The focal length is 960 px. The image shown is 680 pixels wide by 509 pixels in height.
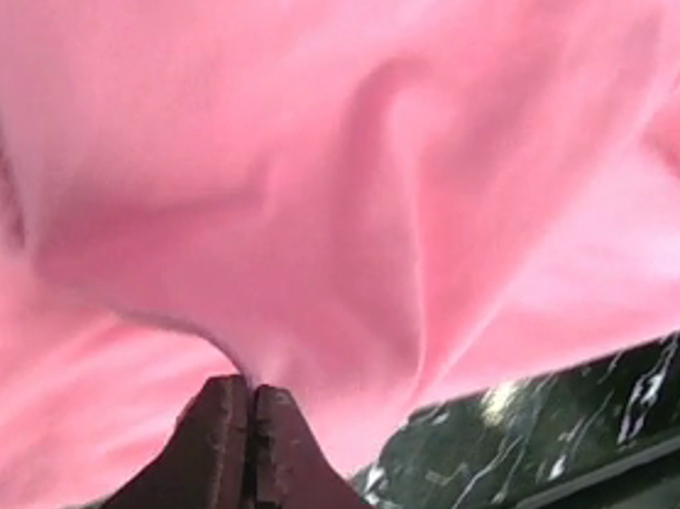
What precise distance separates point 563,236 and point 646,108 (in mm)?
50

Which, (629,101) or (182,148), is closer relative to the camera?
(182,148)

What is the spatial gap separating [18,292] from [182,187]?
39 mm

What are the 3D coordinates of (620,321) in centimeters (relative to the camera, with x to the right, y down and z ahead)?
(9.9, 2.4, 34.8)

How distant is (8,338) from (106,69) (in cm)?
6.1

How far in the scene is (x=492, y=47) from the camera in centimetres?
22.9

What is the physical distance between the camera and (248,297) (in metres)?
0.20

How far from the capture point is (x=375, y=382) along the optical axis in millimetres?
216

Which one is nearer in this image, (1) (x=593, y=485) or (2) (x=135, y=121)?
(2) (x=135, y=121)

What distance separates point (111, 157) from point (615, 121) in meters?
0.14

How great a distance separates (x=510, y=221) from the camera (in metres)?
0.25

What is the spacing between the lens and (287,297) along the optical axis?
0.21 metres

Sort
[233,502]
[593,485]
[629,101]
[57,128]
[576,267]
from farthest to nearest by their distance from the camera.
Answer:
[593,485] > [576,267] > [629,101] > [57,128] > [233,502]

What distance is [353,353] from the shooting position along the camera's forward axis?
0.697ft

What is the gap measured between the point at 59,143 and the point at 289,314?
6.3cm

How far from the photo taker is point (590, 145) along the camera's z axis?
10.02 inches

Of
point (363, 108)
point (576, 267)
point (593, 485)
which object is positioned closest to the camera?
point (363, 108)

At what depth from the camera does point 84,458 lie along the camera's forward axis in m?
0.23

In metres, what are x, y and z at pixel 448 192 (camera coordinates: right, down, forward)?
(0.026, -0.015, 0.240)

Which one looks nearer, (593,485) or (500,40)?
(500,40)

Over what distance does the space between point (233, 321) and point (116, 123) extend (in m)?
0.05

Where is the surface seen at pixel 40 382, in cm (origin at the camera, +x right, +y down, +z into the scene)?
(-6.6, 2.8, 20.4)

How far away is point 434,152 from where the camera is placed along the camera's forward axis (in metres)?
0.23
